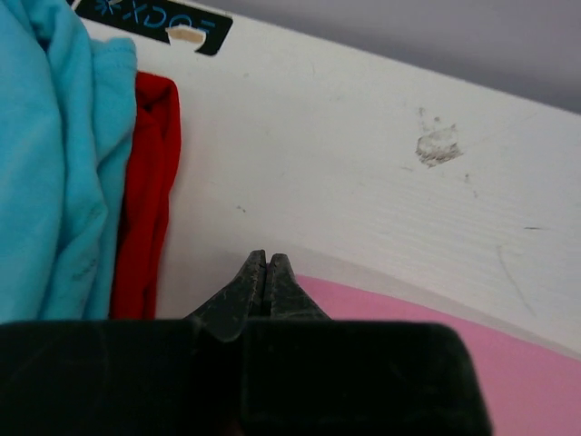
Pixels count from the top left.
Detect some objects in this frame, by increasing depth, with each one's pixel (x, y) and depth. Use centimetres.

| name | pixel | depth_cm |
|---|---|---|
| light blue towel | [68, 109] | 14.2 |
| pink cloth | [529, 389] | 17.6 |
| red cloth | [152, 163] | 17.9 |

